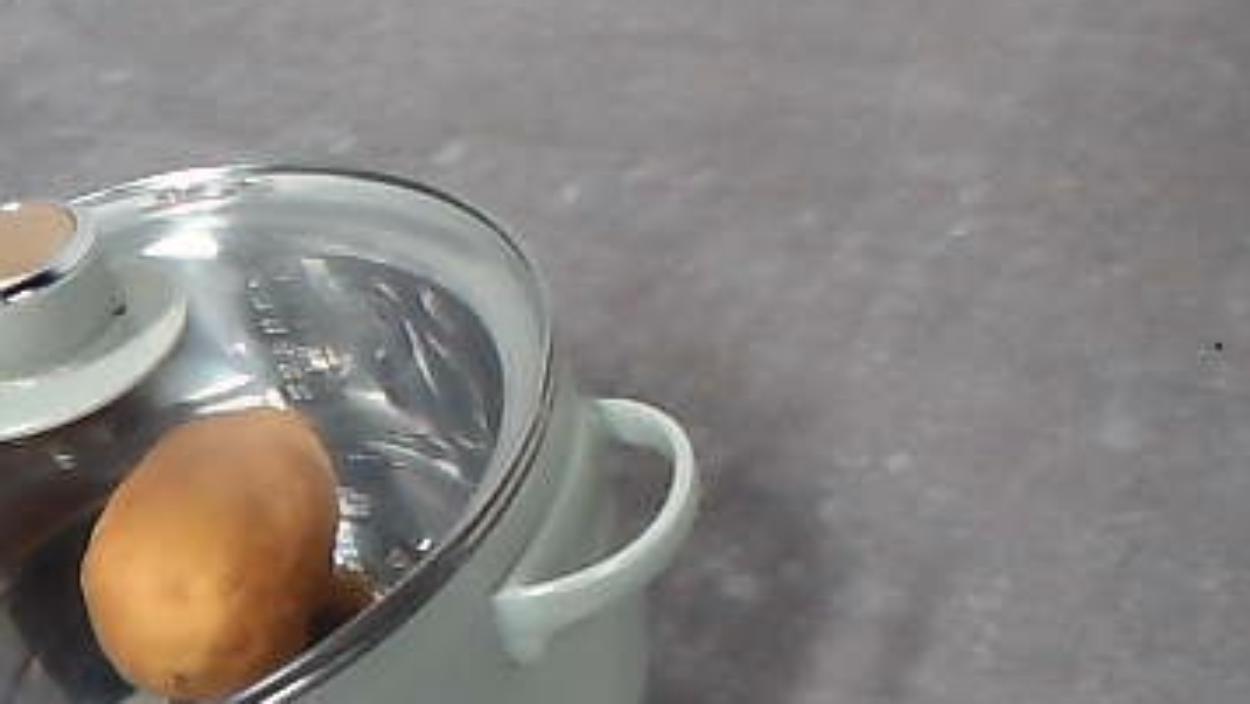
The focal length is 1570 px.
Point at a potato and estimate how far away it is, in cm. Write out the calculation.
Position in the image: (211, 544)
Edge pixels: (85, 555), (330, 555)
Apparent span = 330 - 85 = 245 px
True span: about 6.4 cm
Depth = focal length * true span / apparent span = 1570 * 6.4 / 245 = 41.0 cm
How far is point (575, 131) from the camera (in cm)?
75.6
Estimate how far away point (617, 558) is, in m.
0.356
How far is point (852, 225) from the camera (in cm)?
65.3
